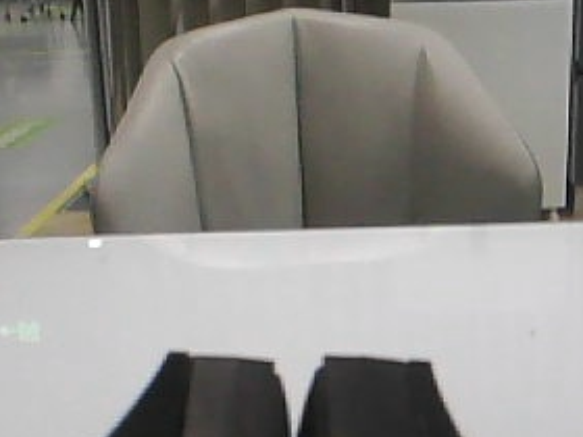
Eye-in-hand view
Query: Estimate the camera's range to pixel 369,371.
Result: 111 millimetres
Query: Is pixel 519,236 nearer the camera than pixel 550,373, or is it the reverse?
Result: Pixel 550,373
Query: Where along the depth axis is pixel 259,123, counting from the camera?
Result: 1163 millimetres
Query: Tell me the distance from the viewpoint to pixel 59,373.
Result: 660 millimetres
